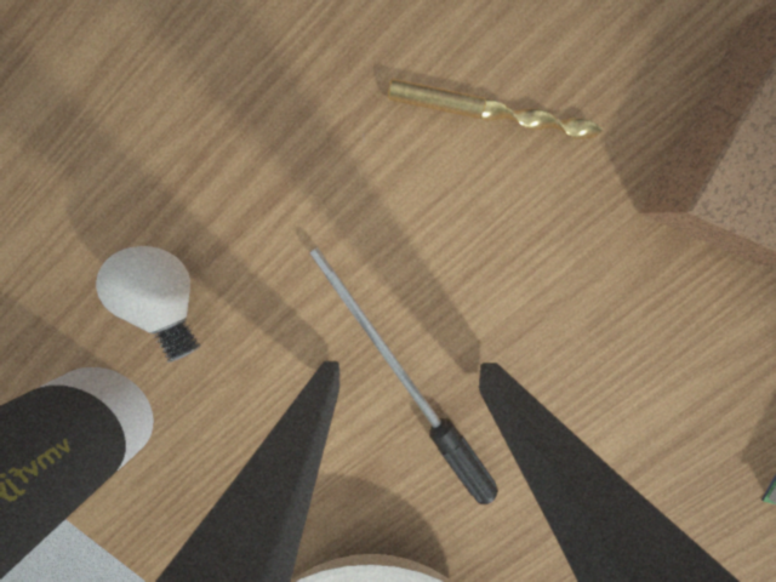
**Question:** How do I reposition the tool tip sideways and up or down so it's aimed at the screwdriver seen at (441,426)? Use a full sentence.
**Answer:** The planar move that aligns the end effector with the screwdriver seen at (441,426) is 0.013 meters to the right and 0.019 meters down.

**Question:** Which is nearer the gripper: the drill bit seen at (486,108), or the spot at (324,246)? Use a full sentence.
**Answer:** Of the drill bit seen at (486,108) and the spot at (324,246), the one the claw is nearest to is the spot at (324,246).

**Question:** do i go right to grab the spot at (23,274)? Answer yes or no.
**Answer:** No.

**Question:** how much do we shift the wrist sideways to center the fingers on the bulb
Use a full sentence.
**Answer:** Seen from the wrist camera, the bulb is offset from the fingertips by 0.083 meters to the left.

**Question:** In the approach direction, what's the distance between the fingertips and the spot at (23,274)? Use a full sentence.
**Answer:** The spot at (23,274) lies ahead of the gripper tips, along the gripper axis, by 0.007 meters.

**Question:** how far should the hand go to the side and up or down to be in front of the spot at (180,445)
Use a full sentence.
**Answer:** The lateral and vertical move bringing the gripper in line with the spot at (180,445) is 0.097 meters to the left and 0.035 meters down.

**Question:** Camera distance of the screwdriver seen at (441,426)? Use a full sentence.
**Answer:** In camera coordinates, the screwdriver seen at (441,426) has a depth of 0.132 meters.

